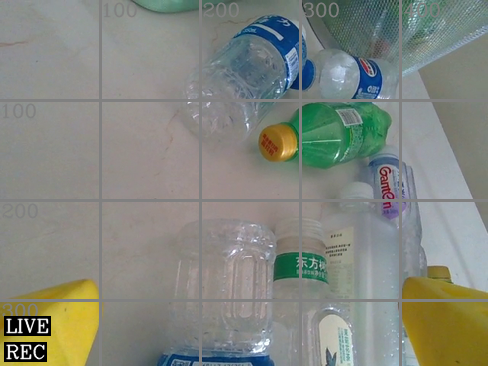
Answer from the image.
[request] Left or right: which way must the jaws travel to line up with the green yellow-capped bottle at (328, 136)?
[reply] right
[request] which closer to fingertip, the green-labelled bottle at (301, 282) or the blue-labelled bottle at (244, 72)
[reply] the green-labelled bottle
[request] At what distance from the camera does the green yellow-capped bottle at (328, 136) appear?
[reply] 9.9 inches
